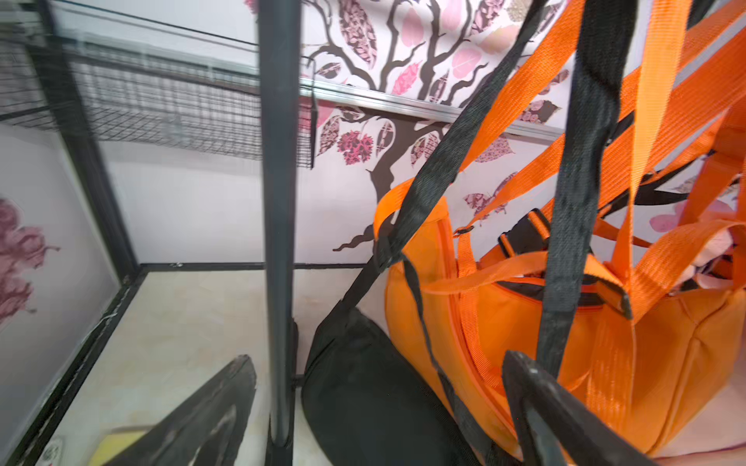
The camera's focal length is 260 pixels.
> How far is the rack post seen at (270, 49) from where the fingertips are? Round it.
approximately 13 cm
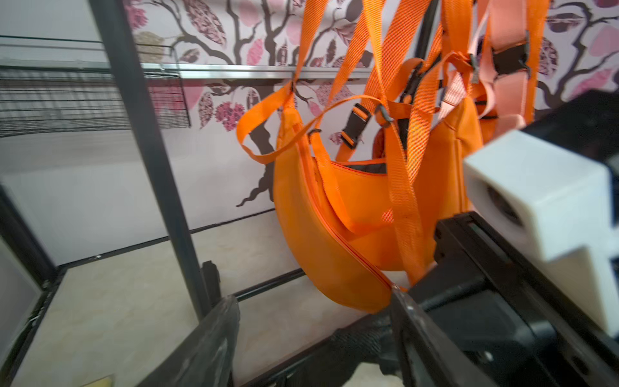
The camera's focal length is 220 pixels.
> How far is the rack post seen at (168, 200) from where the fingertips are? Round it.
approximately 20 cm
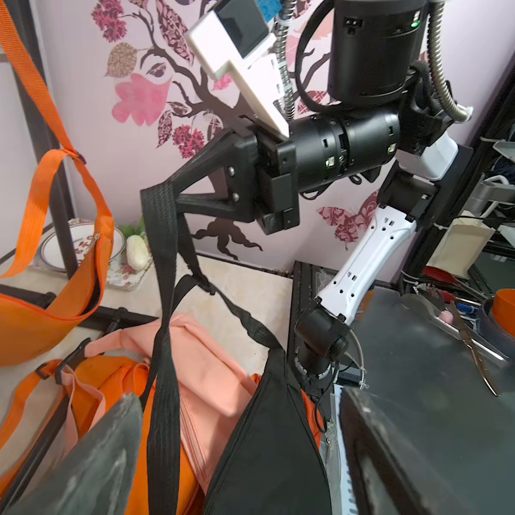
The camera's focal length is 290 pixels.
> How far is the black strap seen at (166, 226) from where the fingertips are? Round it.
approximately 15 cm
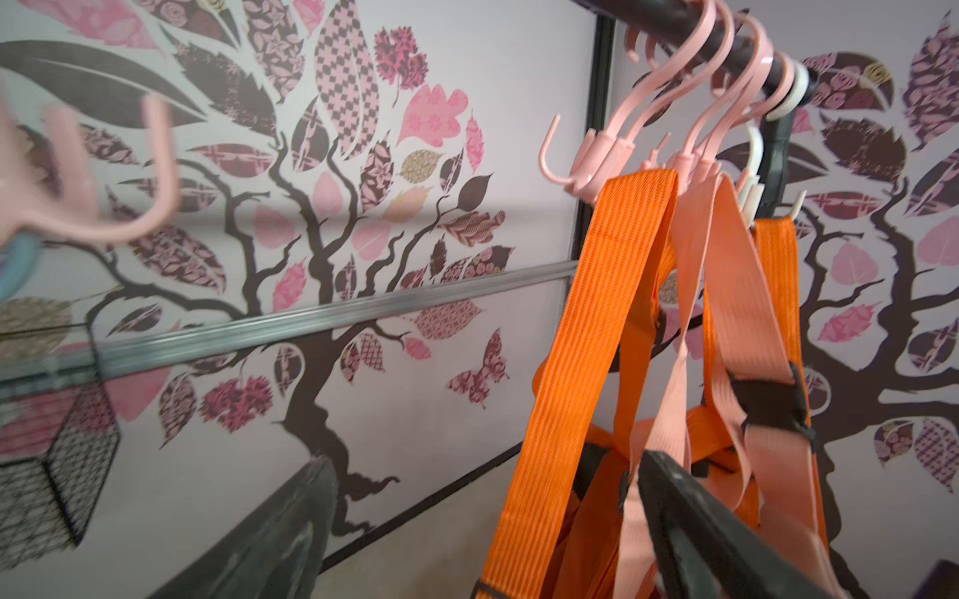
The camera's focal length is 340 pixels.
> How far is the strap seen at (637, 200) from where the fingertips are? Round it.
approximately 17 cm
